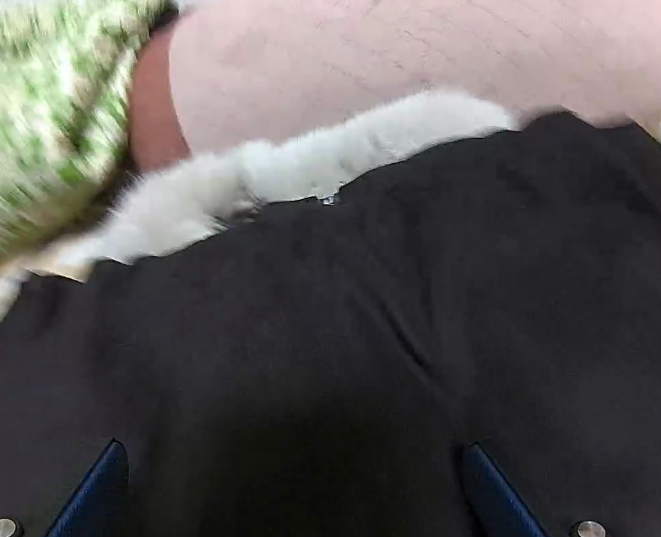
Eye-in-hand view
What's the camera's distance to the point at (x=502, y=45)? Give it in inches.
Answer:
Roughly 13.4 in.
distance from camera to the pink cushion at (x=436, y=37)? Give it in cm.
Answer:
That's 34.8 cm.
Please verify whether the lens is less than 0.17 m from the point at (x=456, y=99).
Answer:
no
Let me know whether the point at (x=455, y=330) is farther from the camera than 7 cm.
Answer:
yes
